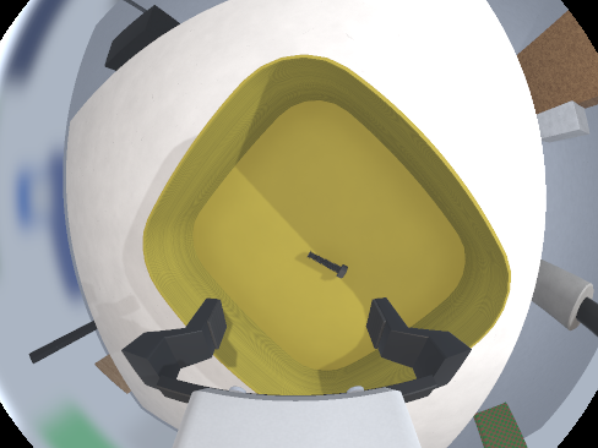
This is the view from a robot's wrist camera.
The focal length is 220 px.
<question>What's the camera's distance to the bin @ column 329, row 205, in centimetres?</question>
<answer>20.3 centimetres</answer>
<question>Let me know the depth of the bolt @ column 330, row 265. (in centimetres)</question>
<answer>20.2 centimetres</answer>
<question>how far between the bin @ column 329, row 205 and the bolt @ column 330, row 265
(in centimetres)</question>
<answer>5.7 centimetres</answer>
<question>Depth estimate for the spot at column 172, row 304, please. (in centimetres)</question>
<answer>17.6 centimetres</answer>
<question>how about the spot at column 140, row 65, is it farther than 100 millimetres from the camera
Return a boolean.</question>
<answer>True</answer>
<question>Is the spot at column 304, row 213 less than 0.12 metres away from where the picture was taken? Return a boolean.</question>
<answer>False</answer>
